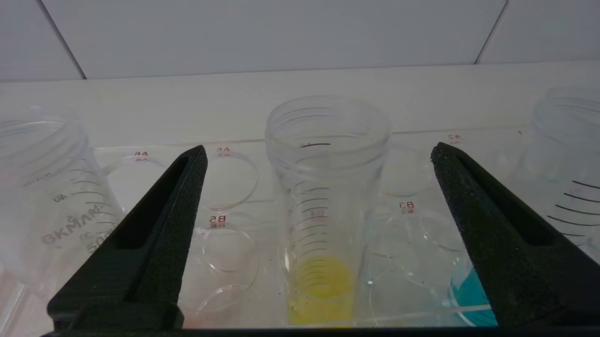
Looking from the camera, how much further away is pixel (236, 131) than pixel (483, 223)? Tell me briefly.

Something like 279 mm.

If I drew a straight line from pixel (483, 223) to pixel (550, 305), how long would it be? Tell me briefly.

About 28 mm apart.

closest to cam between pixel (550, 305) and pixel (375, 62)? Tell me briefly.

Pretty sure it's pixel (550, 305).

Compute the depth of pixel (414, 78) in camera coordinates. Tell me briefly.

Roughly 434 mm from the viewpoint.

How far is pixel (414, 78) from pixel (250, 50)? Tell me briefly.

Best guess: 238 mm.

